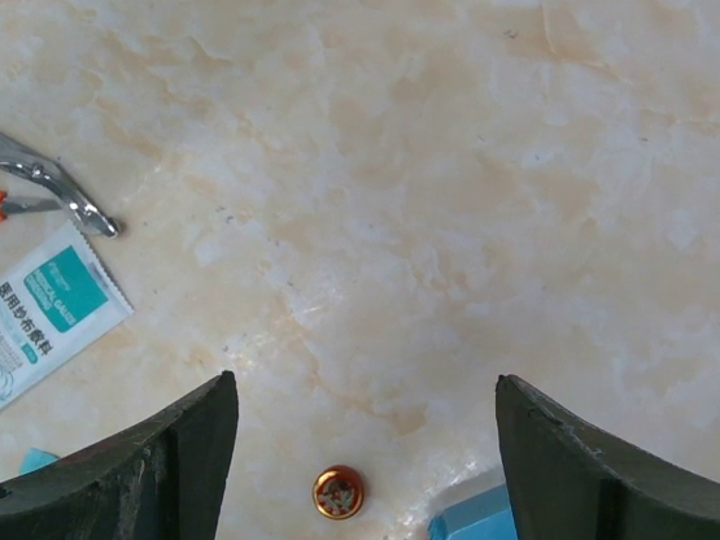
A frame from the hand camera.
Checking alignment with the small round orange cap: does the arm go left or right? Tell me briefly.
From the hand's current position, the small round orange cap is to the left.
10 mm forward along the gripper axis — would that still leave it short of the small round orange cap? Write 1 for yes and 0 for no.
1
